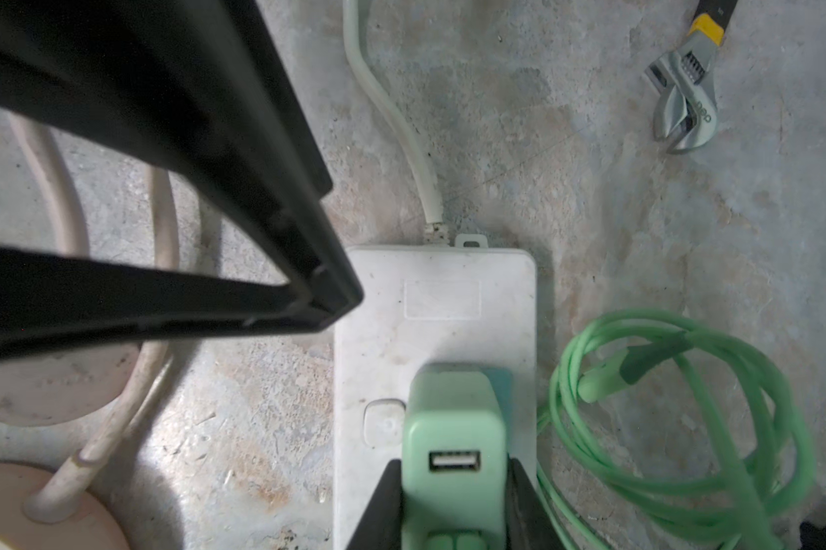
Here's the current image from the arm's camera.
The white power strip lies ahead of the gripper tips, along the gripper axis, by 0.04 metres.
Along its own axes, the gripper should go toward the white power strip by 0.00 metres to the left and 0.03 metres up.
